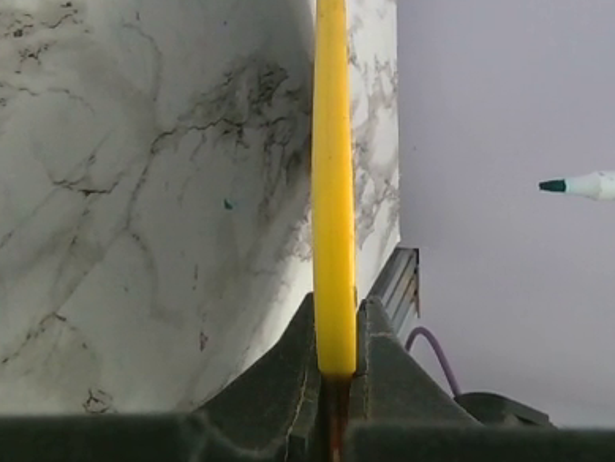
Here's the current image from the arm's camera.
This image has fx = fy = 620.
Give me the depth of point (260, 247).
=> The depth is 32.3cm.
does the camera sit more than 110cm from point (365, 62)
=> no
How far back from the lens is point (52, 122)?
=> Close to 18.2cm.
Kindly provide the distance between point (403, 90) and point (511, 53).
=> ~11.8cm
